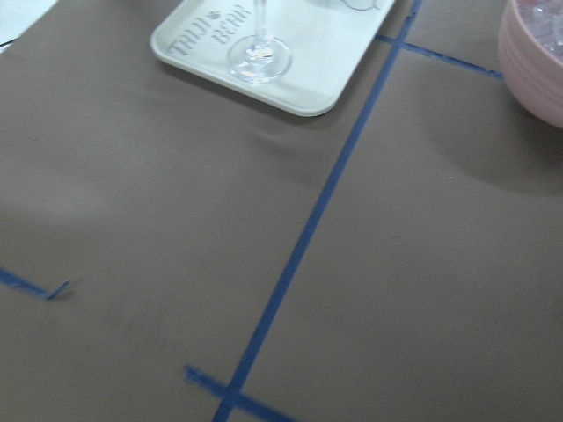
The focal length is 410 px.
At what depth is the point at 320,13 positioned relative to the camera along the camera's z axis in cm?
48.5

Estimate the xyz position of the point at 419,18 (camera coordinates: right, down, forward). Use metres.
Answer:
(0.164, -0.234, 0.488)

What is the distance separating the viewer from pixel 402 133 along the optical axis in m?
0.409

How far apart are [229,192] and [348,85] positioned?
17.8cm

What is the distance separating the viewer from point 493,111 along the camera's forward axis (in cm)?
42.4

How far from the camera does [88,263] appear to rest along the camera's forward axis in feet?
1.129

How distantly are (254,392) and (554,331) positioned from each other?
0.786ft

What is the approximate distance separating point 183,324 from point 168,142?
0.179m

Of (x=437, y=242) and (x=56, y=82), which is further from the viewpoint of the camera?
(x=56, y=82)

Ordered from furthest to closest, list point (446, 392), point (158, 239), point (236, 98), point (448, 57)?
point (448, 57) → point (236, 98) → point (158, 239) → point (446, 392)

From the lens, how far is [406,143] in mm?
403

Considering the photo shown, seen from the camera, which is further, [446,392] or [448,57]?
[448,57]

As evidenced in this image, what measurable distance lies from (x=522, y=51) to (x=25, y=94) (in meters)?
0.482

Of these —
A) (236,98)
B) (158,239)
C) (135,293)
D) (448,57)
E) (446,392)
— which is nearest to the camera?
(446,392)

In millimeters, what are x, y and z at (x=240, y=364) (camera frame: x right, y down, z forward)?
(-31, 114, 310)

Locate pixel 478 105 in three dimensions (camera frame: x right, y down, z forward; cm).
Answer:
(20.6, -11.3, 42.7)

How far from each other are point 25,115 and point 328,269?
13.44 inches

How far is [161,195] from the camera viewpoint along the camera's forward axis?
1.229 ft

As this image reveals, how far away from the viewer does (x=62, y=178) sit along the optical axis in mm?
381

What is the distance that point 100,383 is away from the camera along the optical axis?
0.975 ft

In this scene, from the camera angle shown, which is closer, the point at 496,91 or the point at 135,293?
the point at 135,293

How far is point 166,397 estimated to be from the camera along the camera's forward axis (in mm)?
298

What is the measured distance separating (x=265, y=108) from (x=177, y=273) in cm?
19.1
